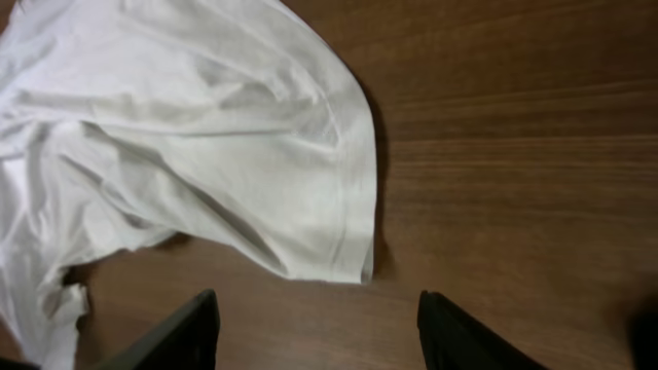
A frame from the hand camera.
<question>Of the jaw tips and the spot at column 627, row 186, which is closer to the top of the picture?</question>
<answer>the spot at column 627, row 186</answer>
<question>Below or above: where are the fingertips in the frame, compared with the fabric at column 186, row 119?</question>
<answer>below</answer>
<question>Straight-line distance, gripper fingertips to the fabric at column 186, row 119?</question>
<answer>around 250 mm</answer>
